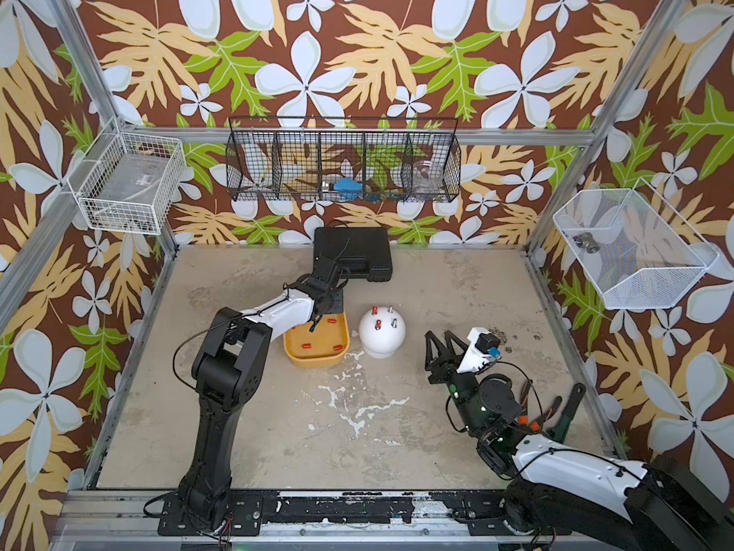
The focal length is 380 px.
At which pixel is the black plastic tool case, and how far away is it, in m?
(337, 251), 1.158 m
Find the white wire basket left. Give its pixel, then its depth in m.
(139, 192), 0.834 m
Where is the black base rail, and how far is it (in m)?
(245, 513), 0.755 m
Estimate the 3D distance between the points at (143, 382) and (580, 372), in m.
1.13
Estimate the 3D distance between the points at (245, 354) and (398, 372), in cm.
50.4
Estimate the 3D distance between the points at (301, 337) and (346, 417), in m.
0.24
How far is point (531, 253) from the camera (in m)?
1.26
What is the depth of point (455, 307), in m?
1.09
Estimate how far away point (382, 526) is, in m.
0.74
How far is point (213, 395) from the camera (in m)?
0.59
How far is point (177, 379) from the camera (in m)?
0.55
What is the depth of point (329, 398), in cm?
91.1
